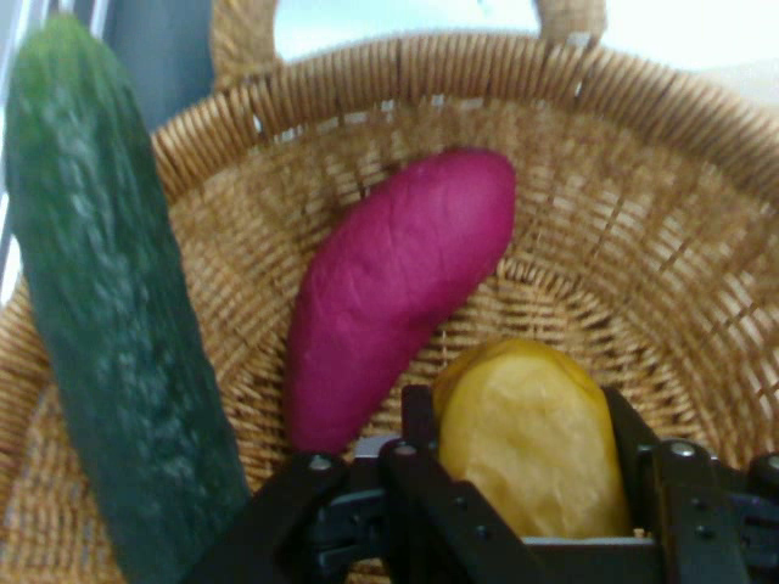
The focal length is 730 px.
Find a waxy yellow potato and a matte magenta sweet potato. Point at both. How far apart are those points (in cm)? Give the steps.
Waxy yellow potato: at (530, 439), depth ≈ 14.9 cm
Matte magenta sweet potato: at (396, 293), depth ≈ 22.0 cm
Offset in the image plane ≈ 3.9 cm
Depth offset = 22.0 - 14.9 = 7.1 cm
Total distance = sqrt(offset in the image plane^2 + depth offset^2) = sqrt(3.9^2 + 7.1^2) = 8.1 cm
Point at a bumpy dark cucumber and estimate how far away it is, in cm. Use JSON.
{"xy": [111, 316], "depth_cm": 17.9}
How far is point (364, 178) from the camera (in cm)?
24.4
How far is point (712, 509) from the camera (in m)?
0.112
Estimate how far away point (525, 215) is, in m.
0.249
